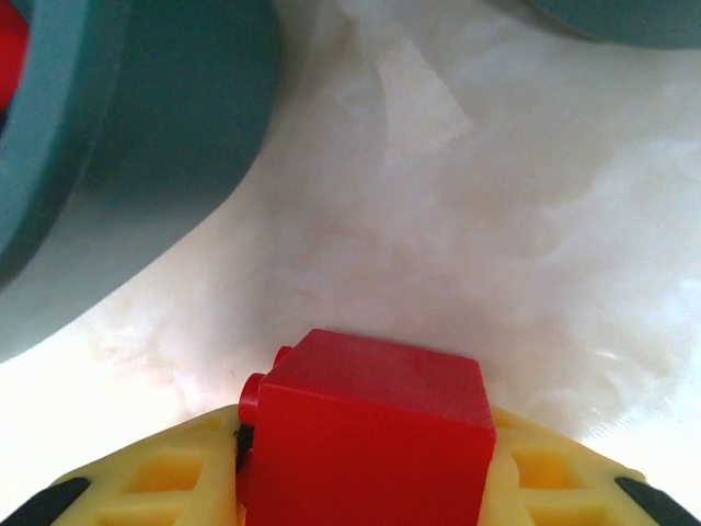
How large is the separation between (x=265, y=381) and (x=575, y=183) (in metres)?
0.072

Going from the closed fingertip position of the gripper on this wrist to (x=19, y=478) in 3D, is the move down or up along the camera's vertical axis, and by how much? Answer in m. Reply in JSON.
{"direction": "down", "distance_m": 0.034}

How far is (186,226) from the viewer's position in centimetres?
10.0

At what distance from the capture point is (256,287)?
109mm

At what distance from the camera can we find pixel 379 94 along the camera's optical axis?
0.314 feet

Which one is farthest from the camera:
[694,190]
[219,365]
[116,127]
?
[219,365]

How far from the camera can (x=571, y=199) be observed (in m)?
0.089

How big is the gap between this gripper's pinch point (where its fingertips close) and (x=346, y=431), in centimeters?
2.6

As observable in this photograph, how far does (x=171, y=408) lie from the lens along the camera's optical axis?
121mm

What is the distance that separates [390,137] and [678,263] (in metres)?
0.064

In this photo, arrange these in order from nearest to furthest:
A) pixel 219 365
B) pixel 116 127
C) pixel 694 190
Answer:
pixel 116 127 < pixel 694 190 < pixel 219 365

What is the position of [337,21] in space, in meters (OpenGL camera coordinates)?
(-0.003, 0.055, -0.096)

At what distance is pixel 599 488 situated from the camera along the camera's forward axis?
0.059m

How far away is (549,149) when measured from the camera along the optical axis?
8.9cm

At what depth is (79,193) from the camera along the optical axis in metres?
0.050

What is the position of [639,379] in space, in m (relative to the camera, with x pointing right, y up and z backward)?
(0.061, -0.024, -0.090)

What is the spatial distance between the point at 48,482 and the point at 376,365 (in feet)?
0.409

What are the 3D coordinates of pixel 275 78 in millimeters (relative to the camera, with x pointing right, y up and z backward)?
(-17, 43, -97)

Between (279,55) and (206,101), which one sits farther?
(279,55)

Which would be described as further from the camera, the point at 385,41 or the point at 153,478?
the point at 385,41

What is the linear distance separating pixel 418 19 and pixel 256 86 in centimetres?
3.8

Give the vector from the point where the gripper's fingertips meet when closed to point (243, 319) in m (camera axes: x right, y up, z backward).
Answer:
(-0.028, 0.022, -0.018)

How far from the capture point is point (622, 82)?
8.4 cm

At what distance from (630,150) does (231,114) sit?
7.8 centimetres

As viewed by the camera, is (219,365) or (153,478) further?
(219,365)

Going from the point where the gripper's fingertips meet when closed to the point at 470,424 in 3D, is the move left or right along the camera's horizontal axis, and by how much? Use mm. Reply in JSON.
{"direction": "right", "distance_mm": 18}

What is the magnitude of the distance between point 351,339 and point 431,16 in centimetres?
7.2
